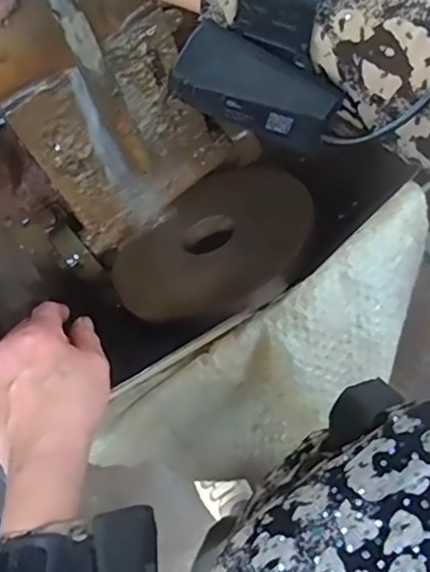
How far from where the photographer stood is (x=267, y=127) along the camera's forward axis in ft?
0.873

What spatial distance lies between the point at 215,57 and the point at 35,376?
0.769 ft

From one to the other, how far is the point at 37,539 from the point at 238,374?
27.6 cm

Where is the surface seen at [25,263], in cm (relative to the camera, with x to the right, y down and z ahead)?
(-20.1, -2.4, 63.4)

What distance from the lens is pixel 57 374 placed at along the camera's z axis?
39.0cm

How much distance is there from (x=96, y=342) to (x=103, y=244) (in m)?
0.187

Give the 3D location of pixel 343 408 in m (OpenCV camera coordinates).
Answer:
(0.079, 0.076, 0.377)

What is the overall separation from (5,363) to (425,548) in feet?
0.945

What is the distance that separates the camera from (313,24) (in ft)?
0.844

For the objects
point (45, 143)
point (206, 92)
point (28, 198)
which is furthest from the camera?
point (28, 198)

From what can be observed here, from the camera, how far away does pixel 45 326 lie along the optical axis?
0.411m

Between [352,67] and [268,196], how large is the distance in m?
0.297

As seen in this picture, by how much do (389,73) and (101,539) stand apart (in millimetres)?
279

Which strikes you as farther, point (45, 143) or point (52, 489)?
point (45, 143)

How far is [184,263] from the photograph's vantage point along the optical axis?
56.2 cm

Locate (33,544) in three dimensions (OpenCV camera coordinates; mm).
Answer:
(-100, 142, 332)

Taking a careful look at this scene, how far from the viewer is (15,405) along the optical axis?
387 mm

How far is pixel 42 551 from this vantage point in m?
0.330

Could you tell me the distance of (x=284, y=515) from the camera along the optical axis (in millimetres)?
236

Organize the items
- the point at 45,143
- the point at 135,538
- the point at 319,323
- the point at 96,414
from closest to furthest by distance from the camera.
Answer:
the point at 135,538 < the point at 96,414 < the point at 45,143 < the point at 319,323

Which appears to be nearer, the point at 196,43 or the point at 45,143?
the point at 196,43

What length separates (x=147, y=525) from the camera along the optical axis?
34.2 cm

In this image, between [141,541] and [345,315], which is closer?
[141,541]
